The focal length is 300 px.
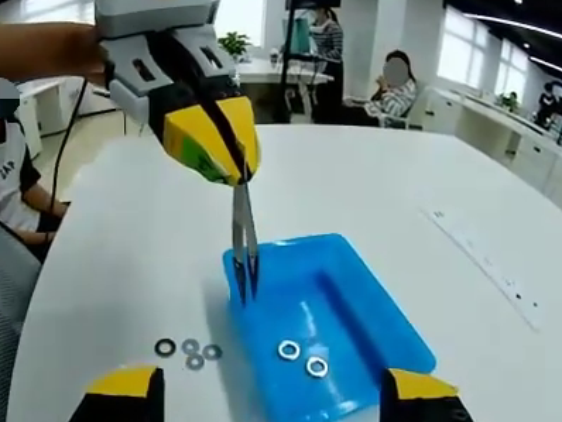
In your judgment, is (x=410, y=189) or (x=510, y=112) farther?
(x=510, y=112)

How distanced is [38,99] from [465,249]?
170.96 inches

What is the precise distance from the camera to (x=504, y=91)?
4.548 m

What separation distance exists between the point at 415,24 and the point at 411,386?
4.799 metres

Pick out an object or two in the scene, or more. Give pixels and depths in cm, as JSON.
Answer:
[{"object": "tweezers", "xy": [246, 242], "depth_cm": 17.5}, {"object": "container", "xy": [387, 318], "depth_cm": 22.4}]

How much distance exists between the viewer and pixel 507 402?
17.7 centimetres

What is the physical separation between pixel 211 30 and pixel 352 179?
405 millimetres

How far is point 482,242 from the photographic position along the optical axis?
40.6 cm

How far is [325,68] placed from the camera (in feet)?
7.243

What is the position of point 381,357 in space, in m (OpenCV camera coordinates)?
(0.088, 0.125, 0.224)

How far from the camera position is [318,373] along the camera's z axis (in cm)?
21.4

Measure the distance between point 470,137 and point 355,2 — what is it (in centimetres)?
268.4

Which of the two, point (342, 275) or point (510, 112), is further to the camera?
point (510, 112)

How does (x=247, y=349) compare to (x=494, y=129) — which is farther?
(x=494, y=129)

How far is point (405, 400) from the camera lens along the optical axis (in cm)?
7.6

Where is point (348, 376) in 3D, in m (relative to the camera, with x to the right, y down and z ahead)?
(0.056, 0.135, 0.214)

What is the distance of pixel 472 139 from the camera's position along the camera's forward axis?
2625 mm

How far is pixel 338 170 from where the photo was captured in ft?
1.879
